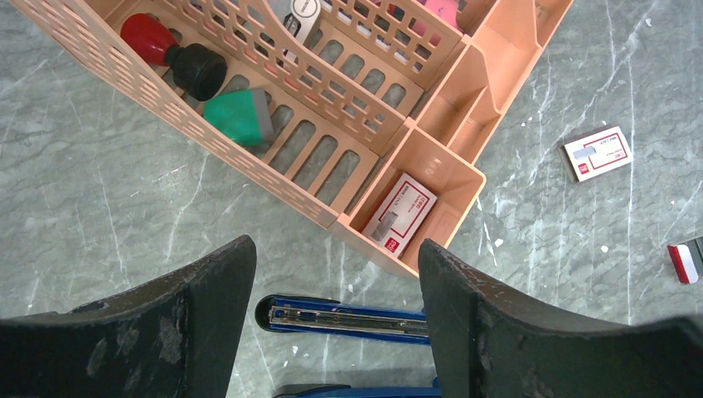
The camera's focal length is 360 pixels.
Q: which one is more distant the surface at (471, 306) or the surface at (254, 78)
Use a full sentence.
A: Between the surface at (471, 306) and the surface at (254, 78), the more distant from the lens is the surface at (254, 78).
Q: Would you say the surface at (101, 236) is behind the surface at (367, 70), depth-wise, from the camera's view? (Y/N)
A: N
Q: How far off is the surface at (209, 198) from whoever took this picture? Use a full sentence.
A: The distance between the lens and the surface at (209, 198) is 11.8 inches.
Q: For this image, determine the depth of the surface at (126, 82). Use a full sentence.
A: Along the camera's viewing axis, the surface at (126, 82) is 9.8 inches out.
